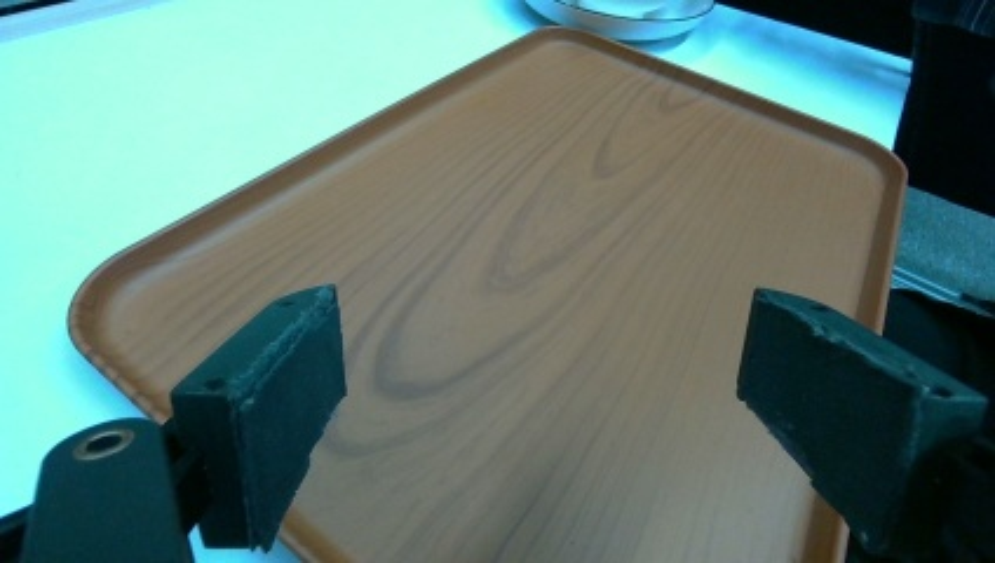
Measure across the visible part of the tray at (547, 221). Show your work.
True span ≈ 34.3 cm
Edges: (78, 294), (885, 294)
Apparent span = 885 − 78 = 807 px
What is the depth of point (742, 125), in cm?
34.2
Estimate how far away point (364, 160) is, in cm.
27.6
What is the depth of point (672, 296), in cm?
23.4
